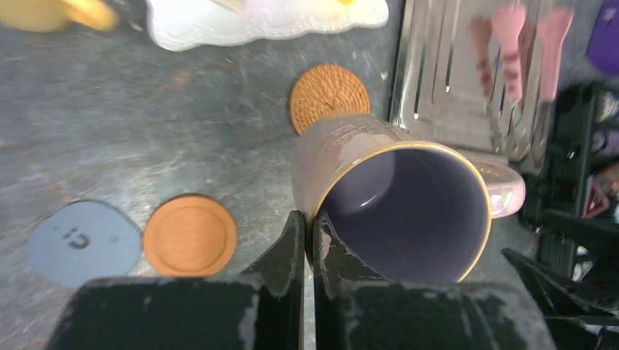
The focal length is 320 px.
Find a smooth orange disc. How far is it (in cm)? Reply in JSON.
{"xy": [190, 231], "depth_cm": 31.9}
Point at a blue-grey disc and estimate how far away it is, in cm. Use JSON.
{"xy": [85, 246], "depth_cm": 29.1}
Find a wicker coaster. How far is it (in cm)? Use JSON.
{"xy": [329, 91], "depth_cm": 35.9}
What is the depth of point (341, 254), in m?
0.091
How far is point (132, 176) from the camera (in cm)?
30.0
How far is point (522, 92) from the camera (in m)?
0.469
